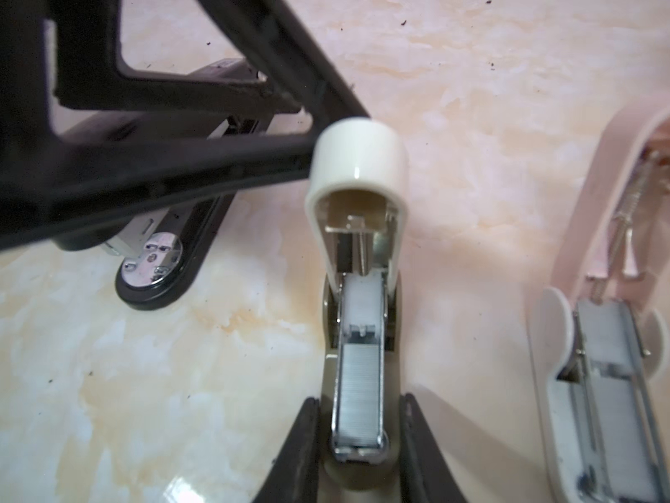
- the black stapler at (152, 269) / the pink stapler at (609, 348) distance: 0.181 metres
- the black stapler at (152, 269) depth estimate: 0.141 metres
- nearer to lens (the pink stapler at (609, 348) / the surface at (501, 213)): the pink stapler at (609, 348)
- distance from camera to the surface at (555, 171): 0.140 metres
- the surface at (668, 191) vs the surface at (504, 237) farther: the surface at (504, 237)
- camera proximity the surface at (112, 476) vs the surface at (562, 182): the surface at (112, 476)
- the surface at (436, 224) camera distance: 0.136 metres
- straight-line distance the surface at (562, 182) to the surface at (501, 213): 0.038 metres
